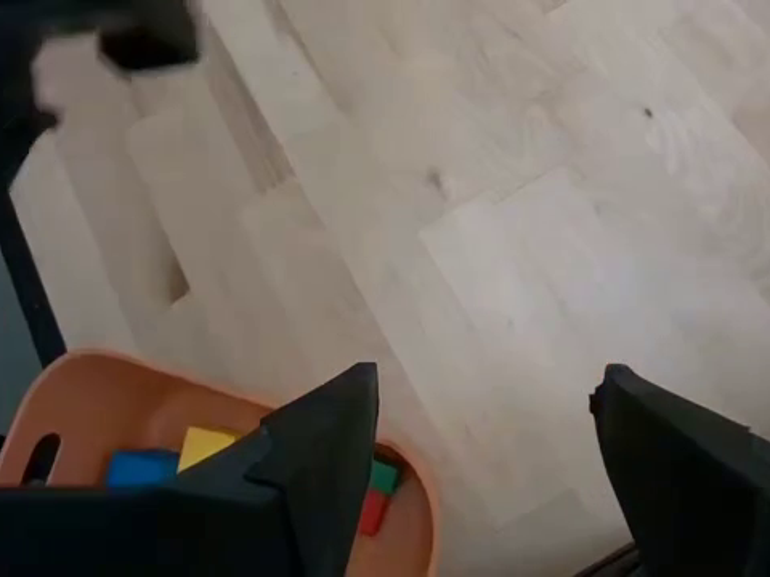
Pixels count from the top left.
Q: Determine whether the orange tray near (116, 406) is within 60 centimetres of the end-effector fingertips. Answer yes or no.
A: yes
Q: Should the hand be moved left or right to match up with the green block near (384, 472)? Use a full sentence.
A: Measured against the claw, the green block near (384, 472) lies left.
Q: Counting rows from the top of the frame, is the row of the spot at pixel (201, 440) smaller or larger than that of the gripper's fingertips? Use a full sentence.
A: The row number is larger for the spot at pixel (201, 440).
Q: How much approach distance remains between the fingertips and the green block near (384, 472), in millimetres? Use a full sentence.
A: Moving straight along its axis, the tool tip reaches the level of the green block near (384, 472) after 119 millimetres.
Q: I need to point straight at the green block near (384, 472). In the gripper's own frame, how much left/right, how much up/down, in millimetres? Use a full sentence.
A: The sideways and vertical offset from the gripper's axis to the green block near (384, 472) is 41 millimetres to the left and 122 millimetres down.
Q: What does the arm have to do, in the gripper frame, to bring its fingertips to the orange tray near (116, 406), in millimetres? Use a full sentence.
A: Using the gripper's own axes, the move from the fingertips to the orange tray near (116, 406) is 191 millimetres to the left, 103 millimetres down and 148 millimetres forward.
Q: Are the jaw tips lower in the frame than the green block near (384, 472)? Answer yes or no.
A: No.
